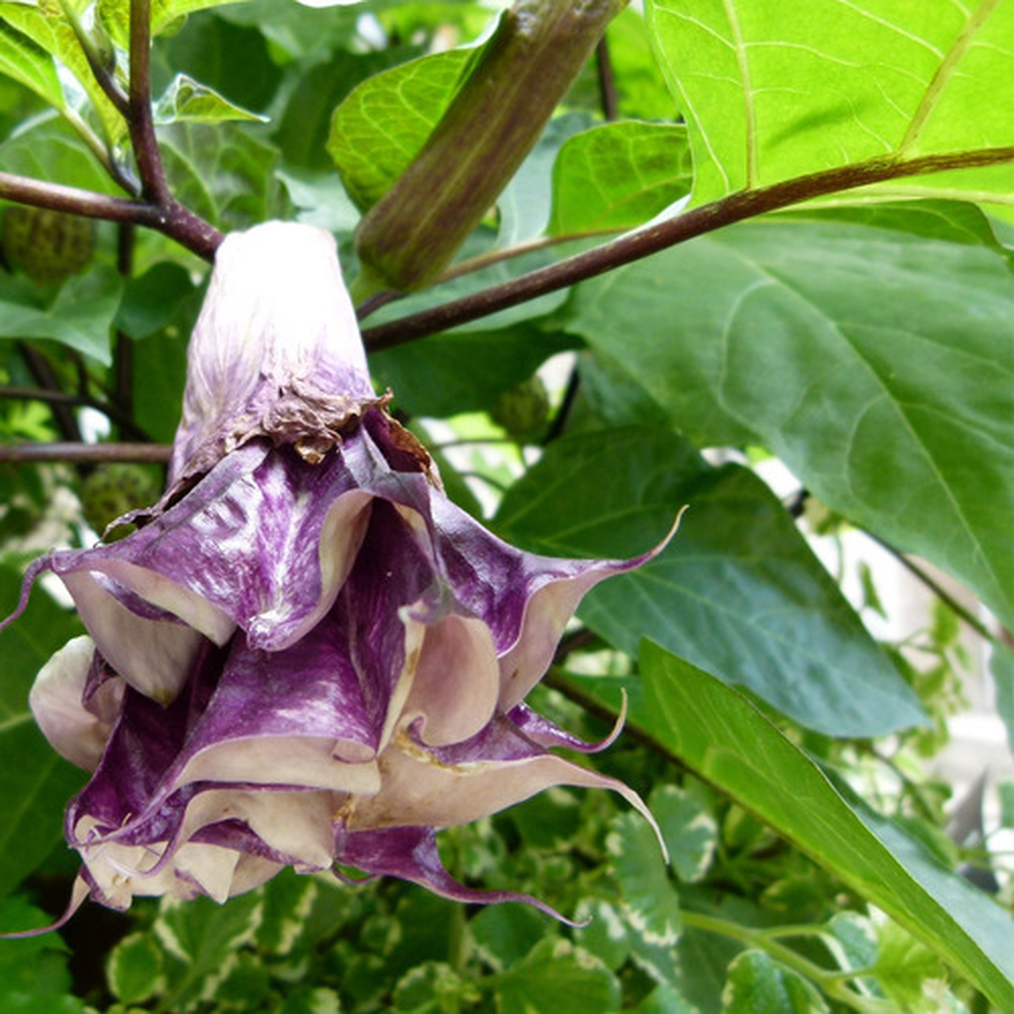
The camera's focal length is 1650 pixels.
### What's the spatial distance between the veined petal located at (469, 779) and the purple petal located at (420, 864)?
25 millimeters

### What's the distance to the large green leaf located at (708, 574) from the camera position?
407 millimeters

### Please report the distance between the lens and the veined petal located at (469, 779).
246 millimeters

